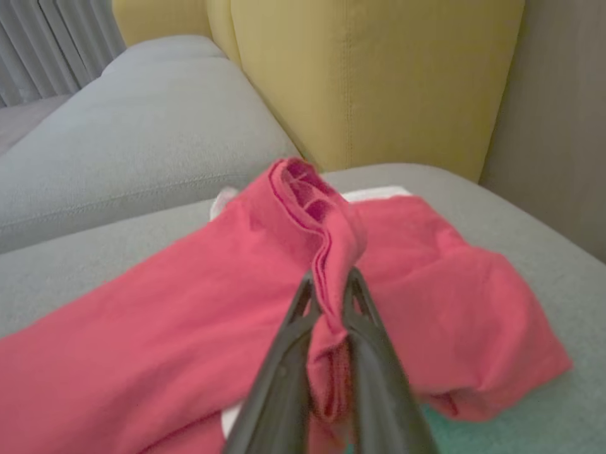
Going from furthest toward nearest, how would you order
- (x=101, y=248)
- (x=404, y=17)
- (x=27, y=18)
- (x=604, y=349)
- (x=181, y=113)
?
(x=27, y=18), (x=181, y=113), (x=404, y=17), (x=101, y=248), (x=604, y=349)

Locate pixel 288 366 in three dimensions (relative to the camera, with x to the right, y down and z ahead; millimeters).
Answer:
(-3, 31, 68)

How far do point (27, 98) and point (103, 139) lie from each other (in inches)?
130.39

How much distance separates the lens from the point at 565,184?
1.486ft

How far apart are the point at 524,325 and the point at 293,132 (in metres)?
0.601

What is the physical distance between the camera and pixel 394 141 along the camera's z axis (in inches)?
19.06

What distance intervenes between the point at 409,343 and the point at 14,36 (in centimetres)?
385.4

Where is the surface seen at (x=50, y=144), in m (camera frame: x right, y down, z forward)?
(-0.437, -0.143, 0.575)

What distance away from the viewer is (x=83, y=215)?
0.445 meters

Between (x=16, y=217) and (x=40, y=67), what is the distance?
10.926 feet

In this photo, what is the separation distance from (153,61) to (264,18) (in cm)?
88.1

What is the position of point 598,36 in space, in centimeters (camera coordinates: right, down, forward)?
(37.8, -24.8, 37.1)

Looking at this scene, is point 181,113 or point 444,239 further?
point 181,113

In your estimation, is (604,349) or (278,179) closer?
(278,179)

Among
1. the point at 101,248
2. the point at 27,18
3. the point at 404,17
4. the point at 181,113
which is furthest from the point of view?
the point at 27,18

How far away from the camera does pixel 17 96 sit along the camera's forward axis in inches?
113.98

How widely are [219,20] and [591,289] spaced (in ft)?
5.706

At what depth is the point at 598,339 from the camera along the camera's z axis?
15.7 centimetres

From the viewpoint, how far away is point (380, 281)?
154 millimetres

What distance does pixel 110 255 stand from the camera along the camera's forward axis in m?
0.267

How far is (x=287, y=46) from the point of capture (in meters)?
0.591

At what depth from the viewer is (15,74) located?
281.5cm

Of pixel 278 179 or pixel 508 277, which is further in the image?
pixel 508 277
